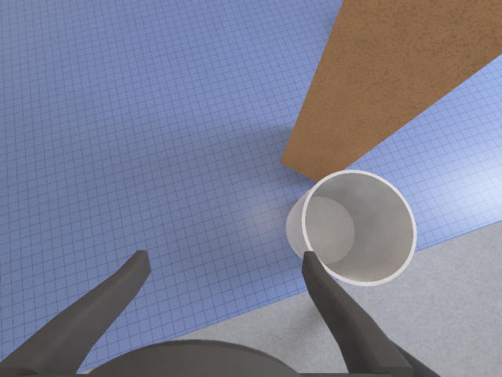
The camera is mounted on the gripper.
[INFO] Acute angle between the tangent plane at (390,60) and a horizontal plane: 90°
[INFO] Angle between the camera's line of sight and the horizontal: 76°
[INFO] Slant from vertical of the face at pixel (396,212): 0°
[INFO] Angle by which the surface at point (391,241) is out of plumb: 1°
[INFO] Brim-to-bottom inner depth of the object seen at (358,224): 3.4 in
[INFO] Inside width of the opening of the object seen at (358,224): 3.3 in
